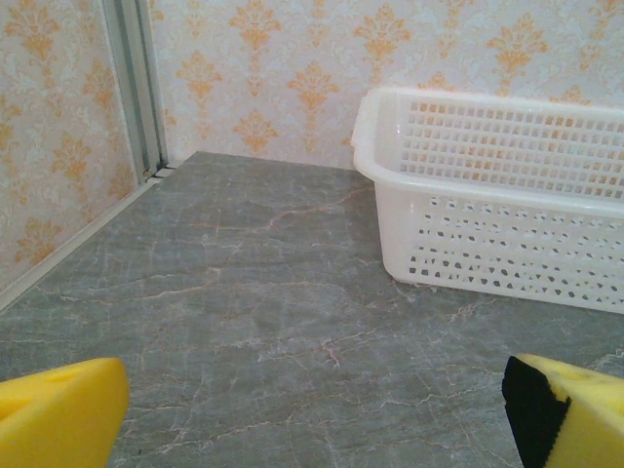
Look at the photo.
quick check: the white basket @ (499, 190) left or right of the tool tip
Right

how far ahead along the gripper direction is the white basket
Approx. 5.5 inches

